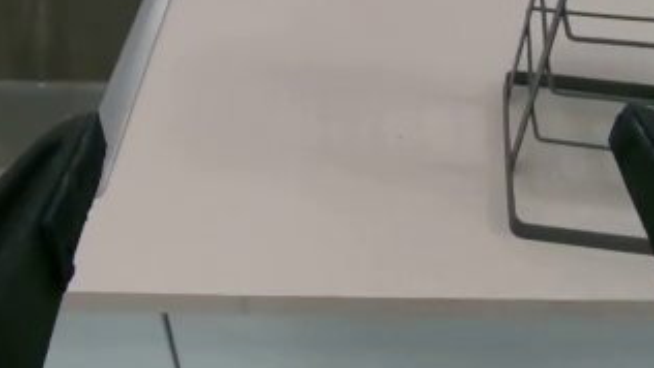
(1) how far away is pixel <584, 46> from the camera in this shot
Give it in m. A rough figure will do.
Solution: about 0.50 meters
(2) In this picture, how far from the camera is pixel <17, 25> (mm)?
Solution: about 670 millimeters
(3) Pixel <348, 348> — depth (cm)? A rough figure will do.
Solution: about 38 centimeters
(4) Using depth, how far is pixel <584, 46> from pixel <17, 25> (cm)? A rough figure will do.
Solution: about 53 centimeters
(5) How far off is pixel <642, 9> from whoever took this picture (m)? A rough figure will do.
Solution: about 0.54 meters
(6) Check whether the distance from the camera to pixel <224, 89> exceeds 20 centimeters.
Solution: yep
